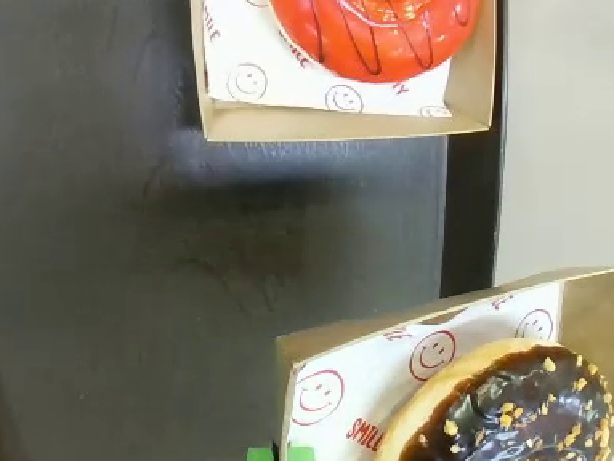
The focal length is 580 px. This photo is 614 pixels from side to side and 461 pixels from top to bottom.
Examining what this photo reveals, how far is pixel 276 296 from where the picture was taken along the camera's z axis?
0.971ft

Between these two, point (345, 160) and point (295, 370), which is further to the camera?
point (345, 160)

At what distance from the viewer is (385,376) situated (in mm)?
158

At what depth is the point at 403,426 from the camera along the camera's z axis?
0.503ft

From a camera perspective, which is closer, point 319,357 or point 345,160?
point 319,357

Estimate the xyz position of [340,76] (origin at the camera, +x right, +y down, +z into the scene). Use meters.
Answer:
(0.014, -0.067, 0.244)

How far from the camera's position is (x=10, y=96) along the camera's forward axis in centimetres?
23.8

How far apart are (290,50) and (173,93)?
56 millimetres

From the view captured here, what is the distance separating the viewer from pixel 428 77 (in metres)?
0.27

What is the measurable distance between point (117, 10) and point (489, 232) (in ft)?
0.69

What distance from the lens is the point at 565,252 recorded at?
0.34 metres

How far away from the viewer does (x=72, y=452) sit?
0.29 metres

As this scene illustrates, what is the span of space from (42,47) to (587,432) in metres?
0.27

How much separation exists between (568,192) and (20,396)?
13.23 inches

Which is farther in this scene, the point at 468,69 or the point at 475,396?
the point at 468,69

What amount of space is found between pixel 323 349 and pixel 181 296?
0.16 meters

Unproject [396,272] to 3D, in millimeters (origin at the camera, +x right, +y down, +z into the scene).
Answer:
(48, 22, 309)

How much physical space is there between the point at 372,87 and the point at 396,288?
110mm

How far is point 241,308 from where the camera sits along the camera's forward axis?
29.3 centimetres

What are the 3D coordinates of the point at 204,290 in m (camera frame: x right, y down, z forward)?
(-0.051, 0.029, 0.285)

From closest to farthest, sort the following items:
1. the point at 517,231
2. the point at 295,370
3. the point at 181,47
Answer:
the point at 295,370 → the point at 181,47 → the point at 517,231

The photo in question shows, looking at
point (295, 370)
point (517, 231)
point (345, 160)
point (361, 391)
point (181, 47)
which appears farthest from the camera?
point (517, 231)

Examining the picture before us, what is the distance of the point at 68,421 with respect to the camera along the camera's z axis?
0.29m
